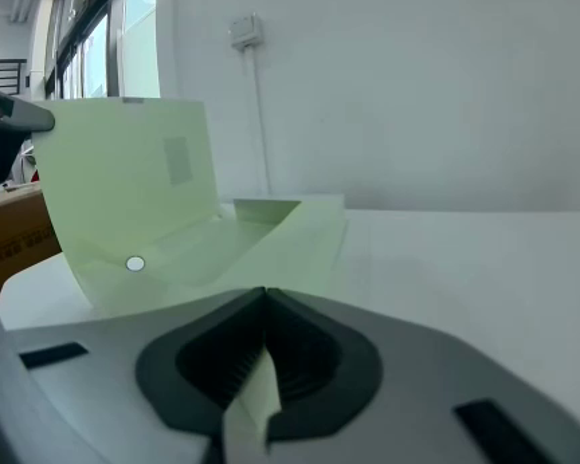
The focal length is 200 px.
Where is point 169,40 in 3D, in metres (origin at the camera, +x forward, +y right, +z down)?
(0.417, -0.403, -0.633)

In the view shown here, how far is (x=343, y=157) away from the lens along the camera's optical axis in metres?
0.47

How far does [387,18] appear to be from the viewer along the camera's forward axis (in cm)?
28.4

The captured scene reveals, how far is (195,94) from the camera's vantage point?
19.67 inches

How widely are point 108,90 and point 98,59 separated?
1.788 ft

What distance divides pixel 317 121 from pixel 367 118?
0.12m

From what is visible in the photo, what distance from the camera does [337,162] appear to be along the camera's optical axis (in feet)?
1.56

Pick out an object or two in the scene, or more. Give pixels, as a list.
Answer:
- folder [173,221]

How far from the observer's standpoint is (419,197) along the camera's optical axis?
0.45 m

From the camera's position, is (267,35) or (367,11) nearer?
(367,11)

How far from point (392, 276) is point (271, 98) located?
485 millimetres

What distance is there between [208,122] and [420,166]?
0.60m

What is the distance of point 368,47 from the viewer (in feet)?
1.09

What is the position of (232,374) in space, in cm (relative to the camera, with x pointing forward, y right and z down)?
(9.0, -2.6, 7.1)

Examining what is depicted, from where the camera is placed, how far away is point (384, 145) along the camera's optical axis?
42.5 centimetres

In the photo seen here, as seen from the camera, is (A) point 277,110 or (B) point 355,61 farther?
(A) point 277,110

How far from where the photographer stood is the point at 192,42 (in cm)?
42.0
